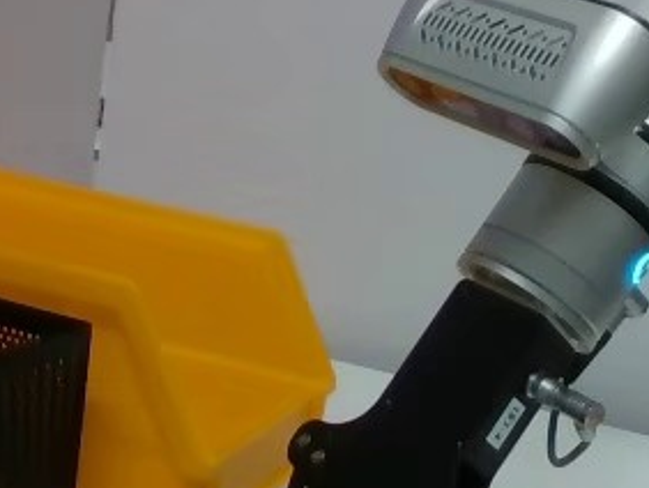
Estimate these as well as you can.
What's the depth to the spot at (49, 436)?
~45.3cm
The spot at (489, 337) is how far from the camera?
~44.6cm
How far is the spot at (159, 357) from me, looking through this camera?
~48.6cm
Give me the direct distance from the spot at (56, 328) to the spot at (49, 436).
~3.7cm
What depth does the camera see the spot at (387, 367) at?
~89.6cm
